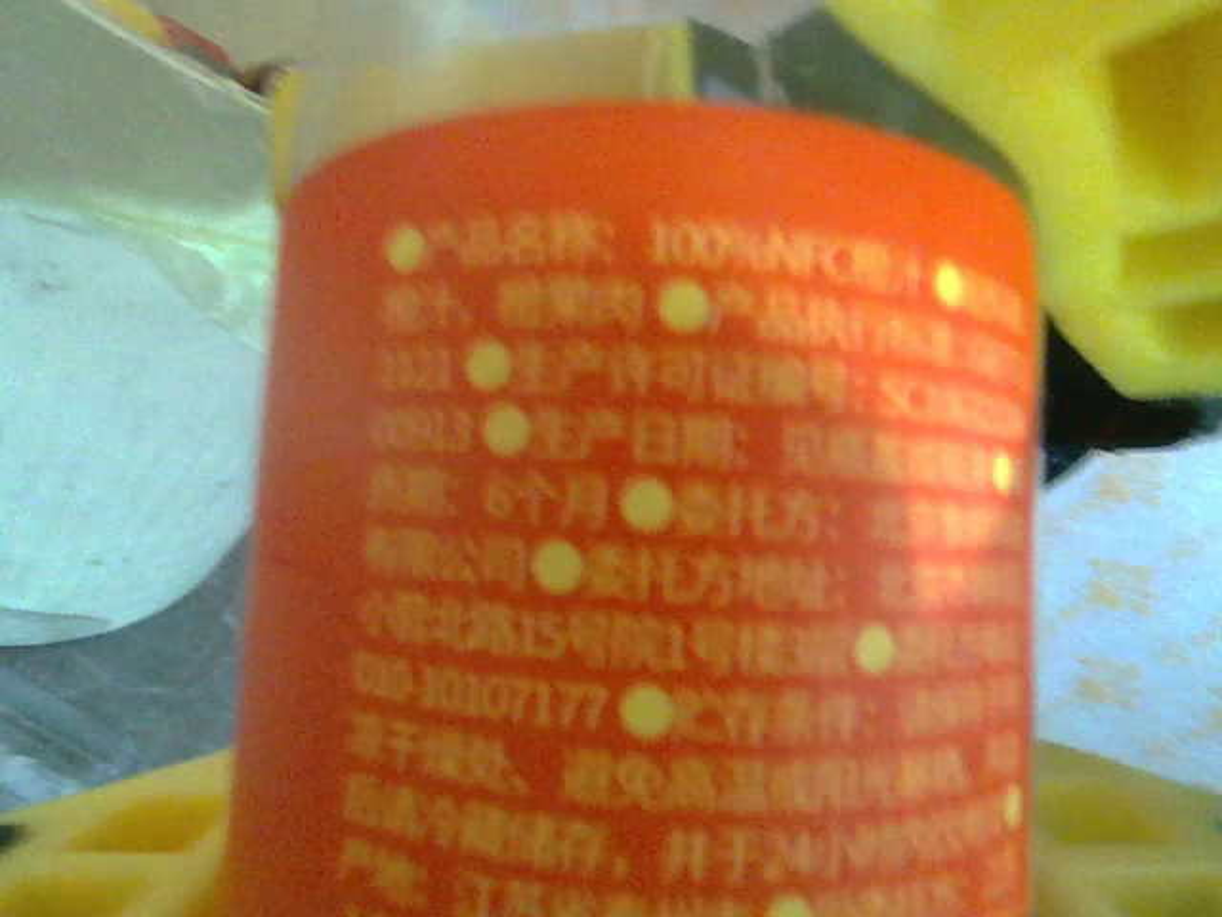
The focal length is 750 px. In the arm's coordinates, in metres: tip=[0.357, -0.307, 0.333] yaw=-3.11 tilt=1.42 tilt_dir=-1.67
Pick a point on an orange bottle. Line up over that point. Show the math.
Orange bottle: at (652, 535)
Where the gripper would land: (611, 738)
Offset right in the picture ≈ -0.034 m (as if seen from straight overhead; perspective puts the point's pixel right of the landing spot)
Offset up in the picture ≈ -0.022 m (as if seen from straight overhead; perspective puts the point's pixel above the landing spot)
Picture right, in the arm's axes = (cos(yaw), sin(yaw)) = (cos(-3.11), sin(-3.11)) = (-1.000, -0.032)
Picture up, in the arm's axes = (-sin(yaw), cos(yaw)) = (0.032, -1.000)
Move = offset right × picture right + offset up × picture up = -0.034 × (-1.000, -0.032) + (-0.022) × (0.032, -1.000) = (0.033, 0.023) m
Goal = tip + move = (0.357, -0.307) + (0.033, 0.023) = (0.390, -0.284) m
Distance to move = √(0.033² + 0.023²) = 0.040 m
Lined up before moving (within 0.02 m)? 0.040 ≥ 0.02, so no
